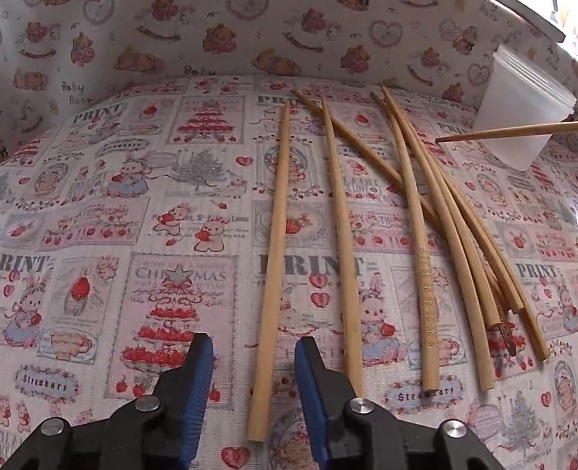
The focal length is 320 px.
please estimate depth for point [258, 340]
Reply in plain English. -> Roughly 13.0 centimeters from the viewpoint.
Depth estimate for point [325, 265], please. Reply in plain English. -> Roughly 15.9 centimeters from the viewpoint.
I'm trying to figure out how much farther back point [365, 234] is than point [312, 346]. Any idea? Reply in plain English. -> Depth difference is 7.1 centimeters.
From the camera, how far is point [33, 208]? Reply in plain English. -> Approximately 16.6 centimeters.
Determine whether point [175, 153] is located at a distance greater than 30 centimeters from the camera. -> Nope.
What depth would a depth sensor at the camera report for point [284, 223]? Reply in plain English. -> Roughly 16.9 centimeters.
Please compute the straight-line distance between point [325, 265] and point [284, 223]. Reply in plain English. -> Straight line: 3.2 centimeters.
